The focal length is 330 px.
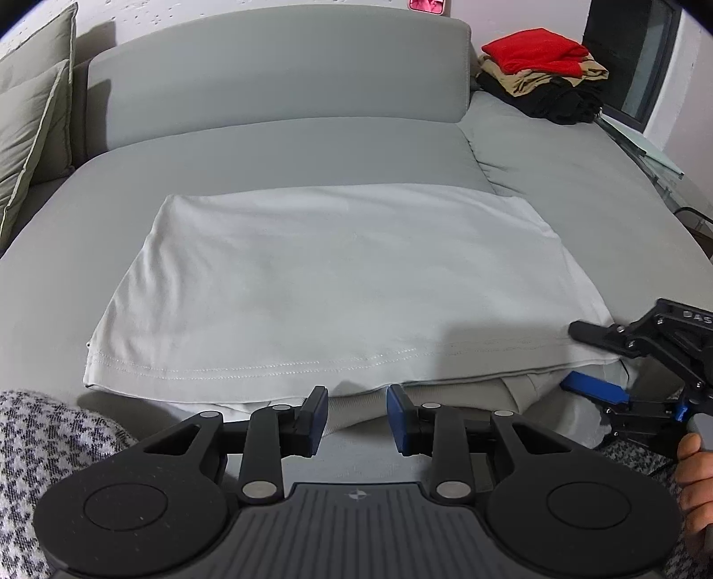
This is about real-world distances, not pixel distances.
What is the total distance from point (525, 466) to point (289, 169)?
0.427 meters

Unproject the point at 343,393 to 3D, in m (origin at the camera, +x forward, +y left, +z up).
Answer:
(0.194, 0.010, -0.047)

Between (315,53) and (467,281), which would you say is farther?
(315,53)

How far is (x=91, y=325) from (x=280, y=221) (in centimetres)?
21.1

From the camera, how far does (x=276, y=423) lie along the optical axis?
0.291 feet

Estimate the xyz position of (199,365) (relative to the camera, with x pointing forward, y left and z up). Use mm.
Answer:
(203, 108, -34)

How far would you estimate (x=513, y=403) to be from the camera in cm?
19.5

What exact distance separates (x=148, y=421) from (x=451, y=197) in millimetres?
384

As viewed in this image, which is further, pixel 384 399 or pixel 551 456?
pixel 384 399

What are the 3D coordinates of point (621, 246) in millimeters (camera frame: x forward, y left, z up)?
(286, -296, 79)

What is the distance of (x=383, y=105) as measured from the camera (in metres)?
0.543

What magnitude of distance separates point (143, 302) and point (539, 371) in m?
0.313

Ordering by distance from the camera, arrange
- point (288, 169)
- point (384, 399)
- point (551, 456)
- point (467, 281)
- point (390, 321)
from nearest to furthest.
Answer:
point (551, 456)
point (384, 399)
point (390, 321)
point (467, 281)
point (288, 169)

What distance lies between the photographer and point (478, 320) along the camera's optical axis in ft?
0.790

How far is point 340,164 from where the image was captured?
1.359 feet

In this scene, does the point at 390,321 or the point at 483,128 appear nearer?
the point at 390,321

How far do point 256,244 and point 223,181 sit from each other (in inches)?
6.40

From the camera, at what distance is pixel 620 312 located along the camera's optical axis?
0.862ft

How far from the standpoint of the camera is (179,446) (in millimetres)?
76

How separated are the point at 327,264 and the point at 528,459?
0.770 feet

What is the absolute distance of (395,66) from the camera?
1.647ft

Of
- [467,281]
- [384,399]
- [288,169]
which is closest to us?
[384,399]

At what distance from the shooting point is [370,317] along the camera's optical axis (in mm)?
237
